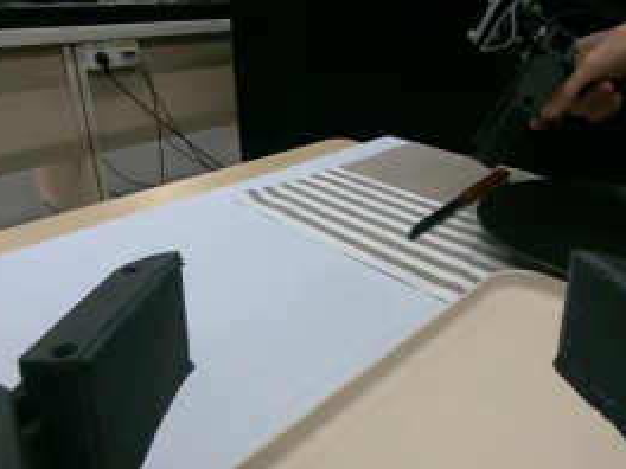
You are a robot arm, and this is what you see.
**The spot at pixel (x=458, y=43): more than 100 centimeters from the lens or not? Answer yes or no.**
no

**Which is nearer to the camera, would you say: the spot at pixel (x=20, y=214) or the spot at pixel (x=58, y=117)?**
the spot at pixel (x=58, y=117)

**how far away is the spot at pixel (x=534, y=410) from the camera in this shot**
around 26.4 centimeters

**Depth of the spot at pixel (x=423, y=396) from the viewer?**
around 27.4 centimeters

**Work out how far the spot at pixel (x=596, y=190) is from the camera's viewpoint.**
around 50.2 centimeters

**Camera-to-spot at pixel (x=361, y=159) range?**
around 64.1 centimeters

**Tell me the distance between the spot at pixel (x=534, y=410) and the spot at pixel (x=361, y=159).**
around 42.4 centimeters

